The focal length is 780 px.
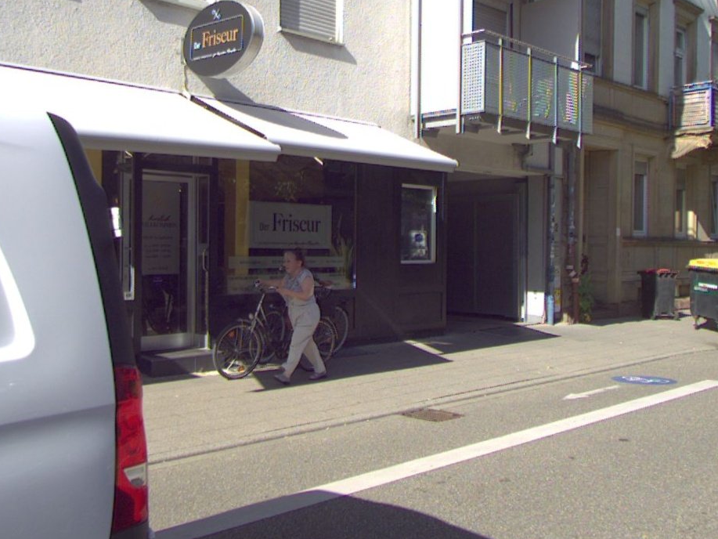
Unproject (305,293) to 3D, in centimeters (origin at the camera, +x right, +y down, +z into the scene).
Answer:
(-59, 26, 871)

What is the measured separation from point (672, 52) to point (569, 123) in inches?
311

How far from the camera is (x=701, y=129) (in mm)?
18935

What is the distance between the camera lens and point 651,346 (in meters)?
13.1

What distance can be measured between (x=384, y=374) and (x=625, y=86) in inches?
437

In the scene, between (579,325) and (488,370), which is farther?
(579,325)

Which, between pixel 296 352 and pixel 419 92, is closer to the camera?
pixel 296 352

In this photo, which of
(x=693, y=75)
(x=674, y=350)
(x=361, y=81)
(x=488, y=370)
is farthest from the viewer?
(x=693, y=75)

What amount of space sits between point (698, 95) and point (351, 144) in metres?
12.9

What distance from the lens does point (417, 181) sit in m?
12.5

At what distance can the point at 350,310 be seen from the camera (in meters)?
10.4

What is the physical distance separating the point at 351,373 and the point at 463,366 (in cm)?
166

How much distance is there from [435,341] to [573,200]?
5281 mm

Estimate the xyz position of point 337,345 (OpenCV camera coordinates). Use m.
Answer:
(-0.25, 0.86, 9.32)

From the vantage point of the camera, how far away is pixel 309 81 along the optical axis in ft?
34.7

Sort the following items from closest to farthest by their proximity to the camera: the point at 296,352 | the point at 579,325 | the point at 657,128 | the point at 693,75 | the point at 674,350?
the point at 296,352
the point at 674,350
the point at 579,325
the point at 657,128
the point at 693,75

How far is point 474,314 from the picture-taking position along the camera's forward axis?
16.5m

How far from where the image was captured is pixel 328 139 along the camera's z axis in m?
8.80

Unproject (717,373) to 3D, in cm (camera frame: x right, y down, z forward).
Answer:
(453, 127, 1074)

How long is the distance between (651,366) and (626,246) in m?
6.98

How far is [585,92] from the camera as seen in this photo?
1348 cm

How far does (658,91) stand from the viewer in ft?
61.6

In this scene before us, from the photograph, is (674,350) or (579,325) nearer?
(674,350)
